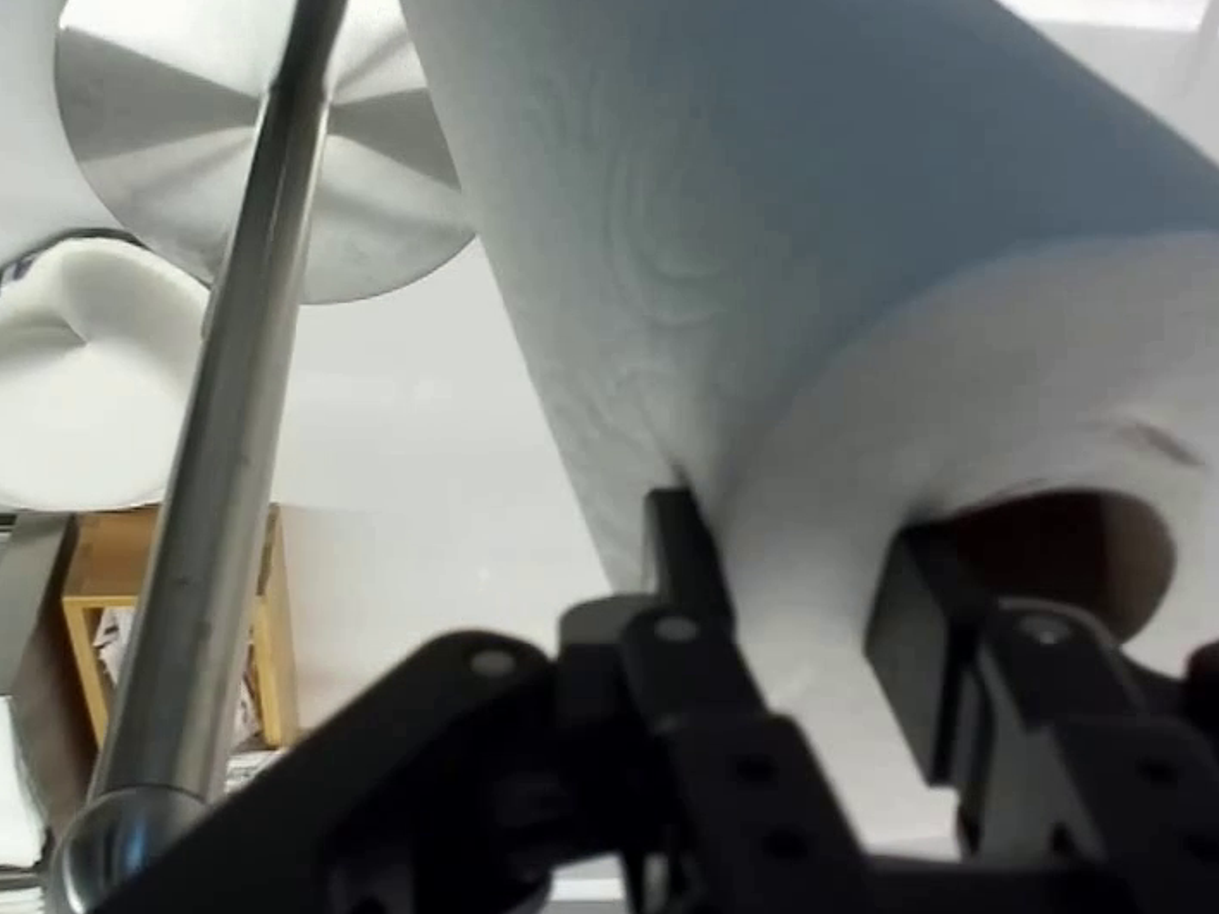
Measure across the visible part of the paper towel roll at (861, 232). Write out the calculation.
Physical size ≈ 8.7 cm
Edges: (584, 504), (1051, 47)
Size in the image = √((1051 - 584)² + (504 - 47)²) = 653 px
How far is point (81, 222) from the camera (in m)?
0.505
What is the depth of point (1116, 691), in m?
0.116
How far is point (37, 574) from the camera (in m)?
0.572
